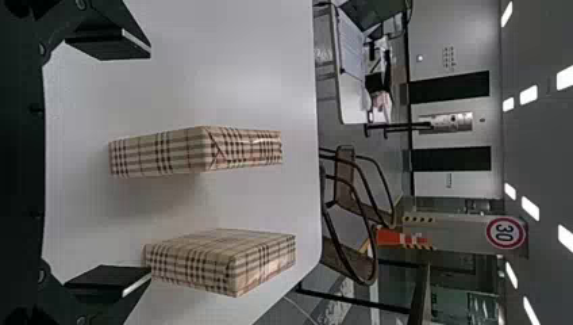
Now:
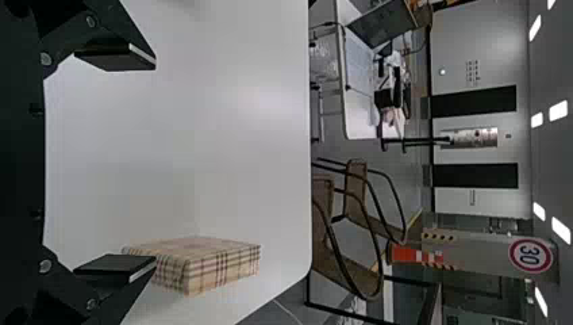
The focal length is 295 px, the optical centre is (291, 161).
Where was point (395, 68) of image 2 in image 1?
[385, 51]
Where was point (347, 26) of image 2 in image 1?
[340, 7]
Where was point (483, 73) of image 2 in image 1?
[458, 59]
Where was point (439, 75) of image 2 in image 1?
[417, 61]
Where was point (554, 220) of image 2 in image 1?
[524, 199]
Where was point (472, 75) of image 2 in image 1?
[448, 60]
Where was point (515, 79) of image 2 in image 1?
[488, 64]
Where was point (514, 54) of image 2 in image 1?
[486, 39]
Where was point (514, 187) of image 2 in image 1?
[487, 169]
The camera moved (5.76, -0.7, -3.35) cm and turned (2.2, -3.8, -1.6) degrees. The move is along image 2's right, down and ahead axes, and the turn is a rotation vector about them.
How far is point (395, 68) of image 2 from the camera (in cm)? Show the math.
In image 1: (385, 51)
Lens distortion: small
Corrected for the turn = (385, 51) rotated by (-2.2, 3.8, 1.6) degrees = (409, 64)
Shift in x = 409 - 395 = 14 px
Pixels from centre = 409 - 291 = 118 px
Depth = (focal length * move right - pixels from centre * move ahead) / shift = (295 * 5.76 - 118 * (-3.35)) / 14 = (1699.2 - (-395.3)) / 14 = 2094.5 / 14 = 149.6 cm
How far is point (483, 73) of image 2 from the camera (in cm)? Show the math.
In image 1: (458, 59)
Lens distortion: small
Corrected for the turn = (458, 59) rotated by (-2.2, 3.8, 1.6) degrees = (485, 73)
Shift in x = 485 - 483 = 2 px, too small to triangulate
Estimated depth ~ 820.3 cm
